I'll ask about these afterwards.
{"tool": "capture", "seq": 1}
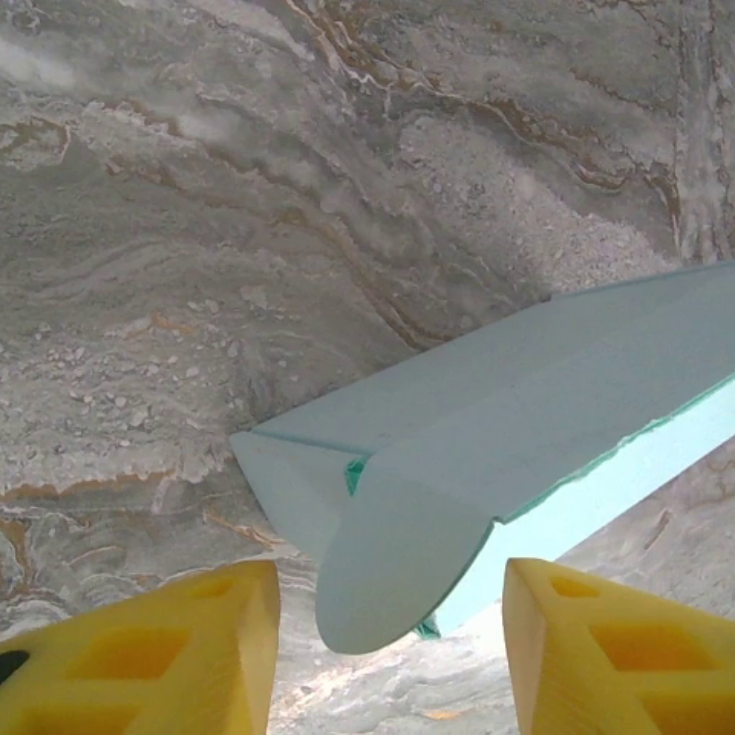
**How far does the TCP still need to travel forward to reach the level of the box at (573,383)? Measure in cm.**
4.4

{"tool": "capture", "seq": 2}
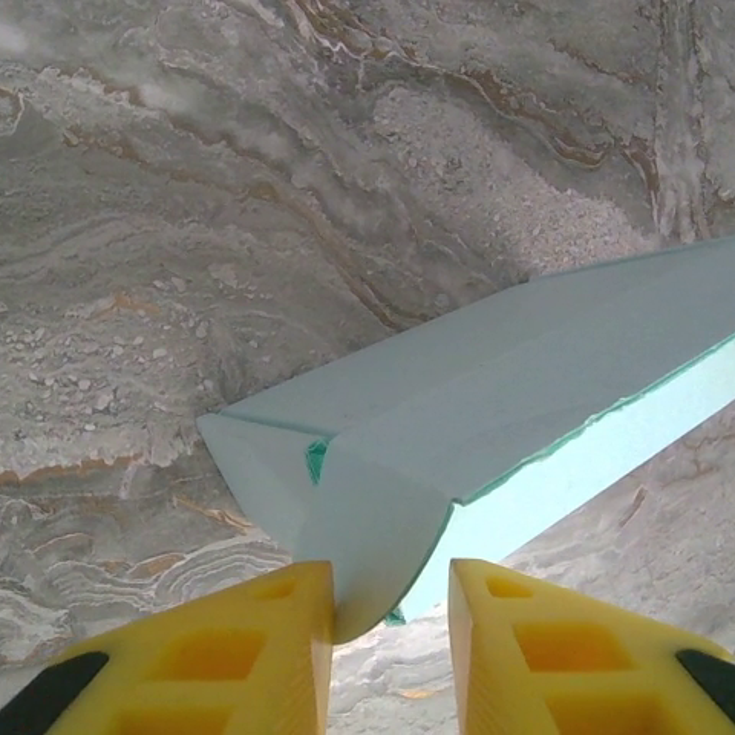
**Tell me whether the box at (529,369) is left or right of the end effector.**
right

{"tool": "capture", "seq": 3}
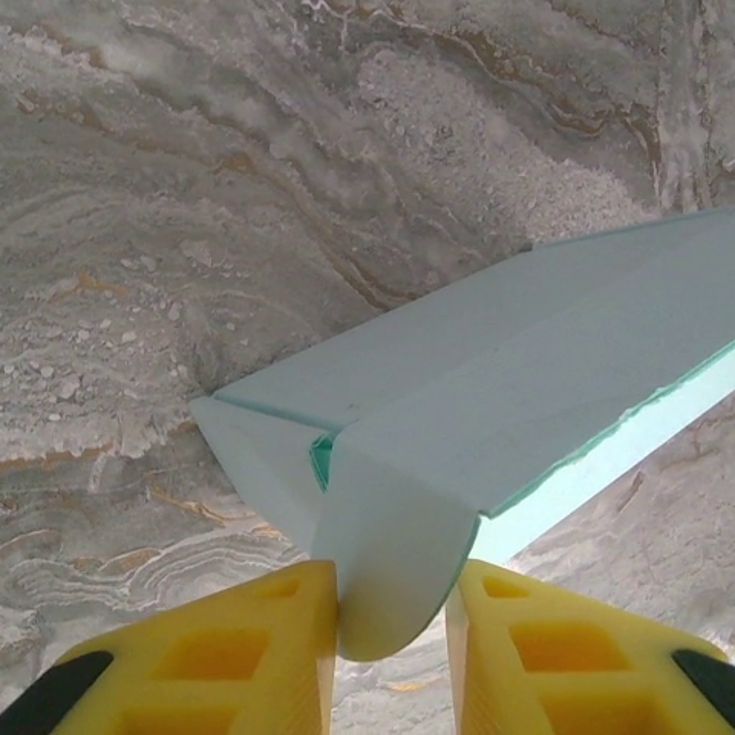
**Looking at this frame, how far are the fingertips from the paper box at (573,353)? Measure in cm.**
5.1

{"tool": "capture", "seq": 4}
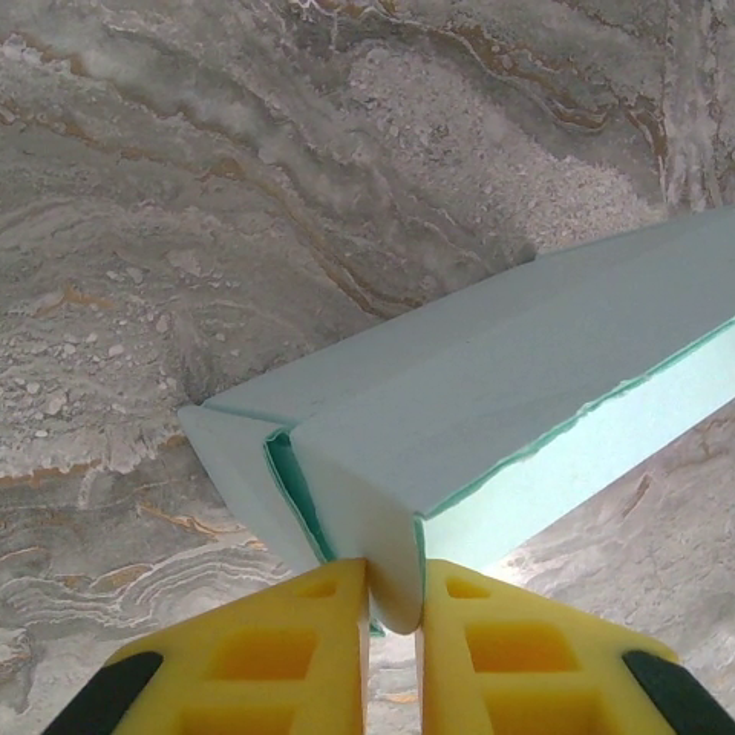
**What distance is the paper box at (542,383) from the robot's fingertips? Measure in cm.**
4.4

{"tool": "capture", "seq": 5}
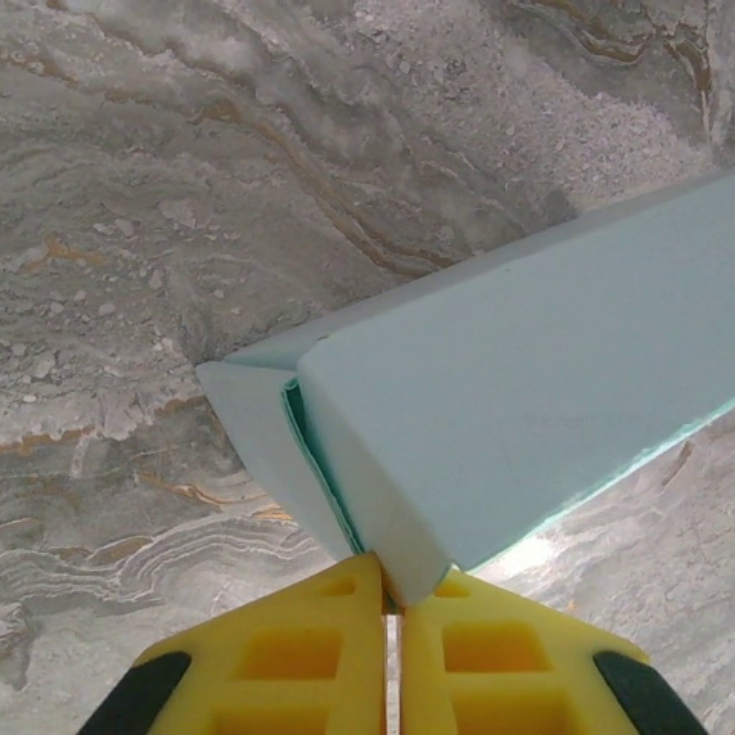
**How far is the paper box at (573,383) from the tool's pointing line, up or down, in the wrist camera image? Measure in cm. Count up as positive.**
3.2

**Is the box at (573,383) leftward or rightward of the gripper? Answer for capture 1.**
right

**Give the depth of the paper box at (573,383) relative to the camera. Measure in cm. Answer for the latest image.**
8.8

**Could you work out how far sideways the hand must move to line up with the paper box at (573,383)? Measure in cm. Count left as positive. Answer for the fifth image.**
-2.7

